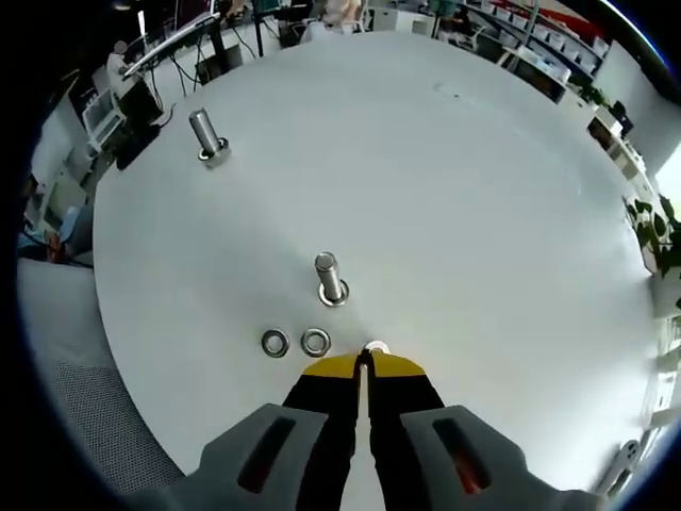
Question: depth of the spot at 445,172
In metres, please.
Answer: 0.197 m

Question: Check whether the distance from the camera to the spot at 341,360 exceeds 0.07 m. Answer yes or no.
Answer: yes

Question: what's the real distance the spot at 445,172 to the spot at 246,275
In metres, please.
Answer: 0.195 m

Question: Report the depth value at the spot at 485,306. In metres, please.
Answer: 0.146 m

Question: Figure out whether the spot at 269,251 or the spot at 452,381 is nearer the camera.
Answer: the spot at 452,381

